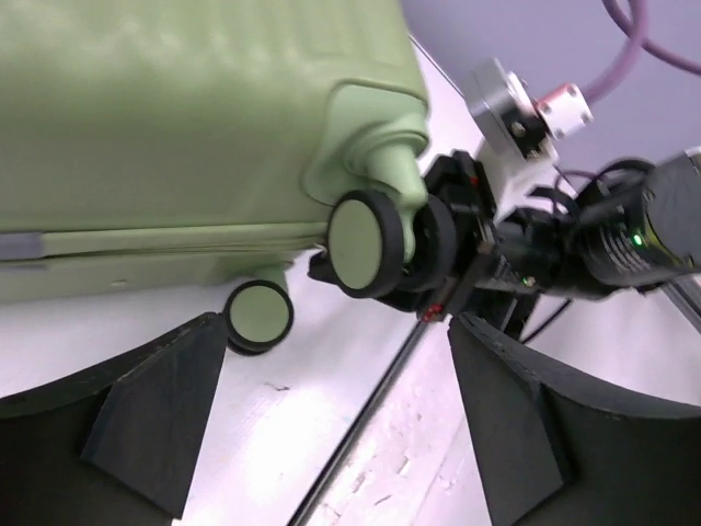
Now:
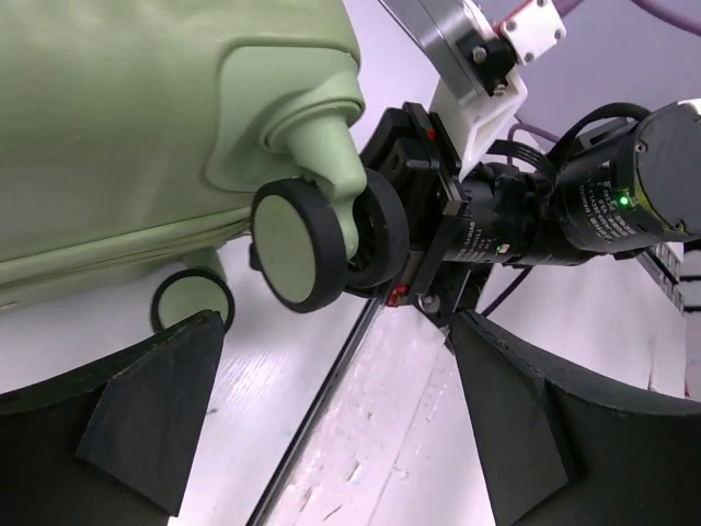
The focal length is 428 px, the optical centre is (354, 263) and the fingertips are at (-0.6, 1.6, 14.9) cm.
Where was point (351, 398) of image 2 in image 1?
[403, 398]
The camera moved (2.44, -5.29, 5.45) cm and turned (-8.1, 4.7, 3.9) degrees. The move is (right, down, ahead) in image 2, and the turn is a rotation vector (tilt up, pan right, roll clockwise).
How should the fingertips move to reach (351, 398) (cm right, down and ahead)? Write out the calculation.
Match in image 1: (403, 398)
Lens distortion: small
With the camera's turn undone = (403, 398) rotated by (8.1, -4.7, -3.9) degrees = (373, 331)
Disparity in y = 331 - 398 = -67 px
Pixels from centre = 331 - 263 = 68 px
Depth = (focal length * move down - pixels from centre * move ahead) / disparity = (428 * (-5.29) - 68 * 5.45) / (-67) = (-2264.12 - 370.6) / (-67) = -2634.72 / (-67) = 39.3 cm
Right of the camera = (x - centre x) * depth / focal length = (351 - 354) * 39.3 / 428 = -0.3 cm
Down from the camera = (y - centre y) * depth / focal length = (398 - 263) * 39.3 / 428 = 12.4 cm
Offset = (right, down, depth) - fingertips = (-0.3, 12.4, 39.3) - (-0.6, 1.6, 14.9) = (0.3, 10.8, 24.4) cm
Between the fingers? no
